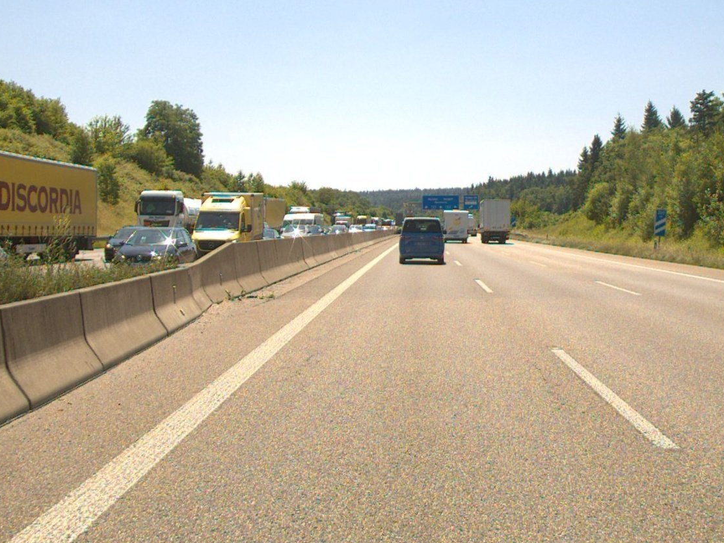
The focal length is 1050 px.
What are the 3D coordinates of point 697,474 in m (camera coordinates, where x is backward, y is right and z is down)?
(-6.48, 2.09, 1.21)

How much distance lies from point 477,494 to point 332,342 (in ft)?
26.3

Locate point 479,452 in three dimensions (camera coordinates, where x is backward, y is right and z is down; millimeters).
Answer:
(-7167, 798, 1175)

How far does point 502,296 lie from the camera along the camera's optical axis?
22.4 meters

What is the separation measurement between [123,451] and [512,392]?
3.80 metres

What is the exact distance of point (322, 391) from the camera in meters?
9.76

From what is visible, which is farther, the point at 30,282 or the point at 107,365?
the point at 107,365

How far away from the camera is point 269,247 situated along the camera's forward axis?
29.1 metres

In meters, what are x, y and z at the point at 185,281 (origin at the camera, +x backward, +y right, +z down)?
(-17.36, -2.86, 0.15)

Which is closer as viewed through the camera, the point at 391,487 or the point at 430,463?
the point at 391,487

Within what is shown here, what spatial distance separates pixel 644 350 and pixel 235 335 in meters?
5.52

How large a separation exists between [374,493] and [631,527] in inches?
59.9

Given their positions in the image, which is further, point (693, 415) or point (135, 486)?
point (693, 415)

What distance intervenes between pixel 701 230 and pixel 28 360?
55264 mm

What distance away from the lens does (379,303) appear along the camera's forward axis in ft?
67.8

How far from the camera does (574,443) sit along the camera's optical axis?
7526 mm

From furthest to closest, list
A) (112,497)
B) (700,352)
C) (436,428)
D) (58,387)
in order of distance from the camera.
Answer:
(700,352)
(58,387)
(436,428)
(112,497)

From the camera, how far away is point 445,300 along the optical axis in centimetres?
2152

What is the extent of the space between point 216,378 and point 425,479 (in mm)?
4582

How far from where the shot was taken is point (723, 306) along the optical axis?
19.4 m

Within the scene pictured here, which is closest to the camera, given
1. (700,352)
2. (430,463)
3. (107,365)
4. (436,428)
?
(430,463)

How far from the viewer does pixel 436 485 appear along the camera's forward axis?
625 centimetres

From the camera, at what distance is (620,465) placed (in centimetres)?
671
